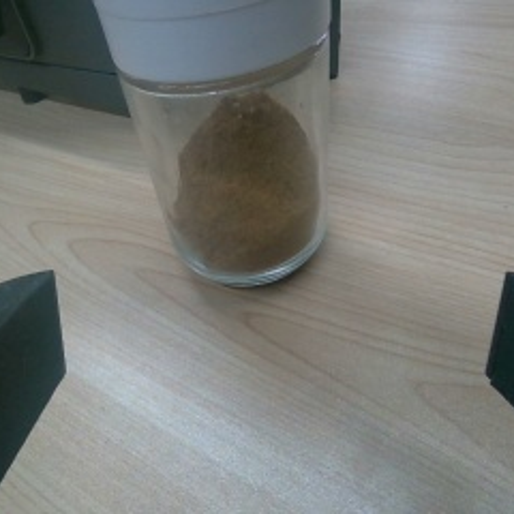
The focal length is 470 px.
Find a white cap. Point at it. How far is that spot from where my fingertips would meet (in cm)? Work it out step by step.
Where the fingertips would meet: pixel (269, 284), depth: about 11.2 cm
White cap: pixel (178, 39), depth: about 9.7 cm
Forward = object depth - fingertip depth = 9.7 - 11.2 = -1.5 cm
Right of the fingertips: about -2.0 cm
Down from the fingertips: about -5.2 cm
Straight-line distance = sqrt(forward^2 + right^2 + down^2) = sqrt((-1.5)^2 + (-2.0)^2 + (-5.2)^2) = 5.8 cm
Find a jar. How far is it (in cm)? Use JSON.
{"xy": [221, 61], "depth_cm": 9.9}
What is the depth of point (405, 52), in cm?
27.3
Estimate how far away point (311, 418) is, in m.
0.126
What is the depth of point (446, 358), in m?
0.132
